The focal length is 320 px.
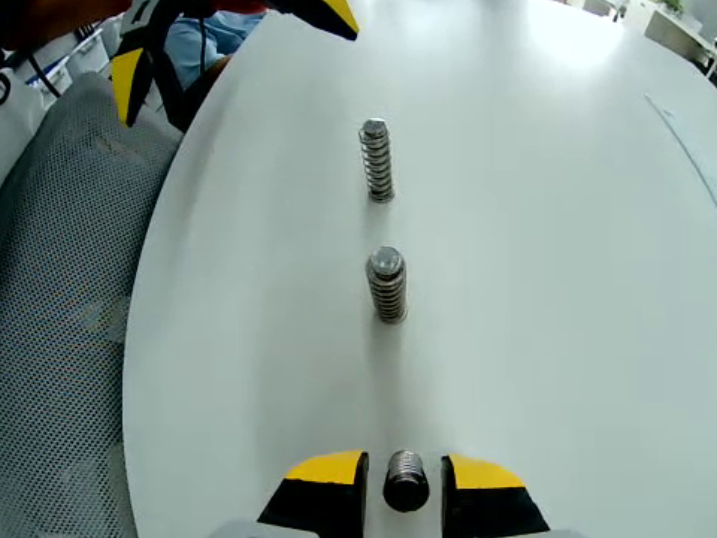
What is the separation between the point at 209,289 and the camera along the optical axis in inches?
7.54

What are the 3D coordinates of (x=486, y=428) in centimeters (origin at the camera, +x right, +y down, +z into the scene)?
(6.3, 8.0, 13.6)

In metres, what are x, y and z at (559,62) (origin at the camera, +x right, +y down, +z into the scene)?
(0.237, -0.274, 0.278)

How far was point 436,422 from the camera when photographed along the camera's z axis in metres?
0.141

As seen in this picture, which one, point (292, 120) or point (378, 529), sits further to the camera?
point (292, 120)

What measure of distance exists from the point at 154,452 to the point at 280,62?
1.312 ft

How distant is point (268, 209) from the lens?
0.211m

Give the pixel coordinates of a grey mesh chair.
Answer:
(48,311)

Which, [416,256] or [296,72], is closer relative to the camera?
[416,256]

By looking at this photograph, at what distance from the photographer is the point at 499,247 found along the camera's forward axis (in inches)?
6.99

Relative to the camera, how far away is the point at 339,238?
0.193m

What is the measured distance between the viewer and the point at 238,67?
329 mm

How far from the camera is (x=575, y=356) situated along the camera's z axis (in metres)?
0.143

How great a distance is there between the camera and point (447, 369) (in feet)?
0.499

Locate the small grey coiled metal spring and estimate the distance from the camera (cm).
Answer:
(408, 480), 8.4 cm

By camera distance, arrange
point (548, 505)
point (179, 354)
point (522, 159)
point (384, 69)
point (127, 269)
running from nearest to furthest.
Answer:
point (548, 505)
point (179, 354)
point (522, 159)
point (127, 269)
point (384, 69)

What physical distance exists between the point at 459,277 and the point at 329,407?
101mm

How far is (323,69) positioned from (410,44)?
0.354ft

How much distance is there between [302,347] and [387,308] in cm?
5.4
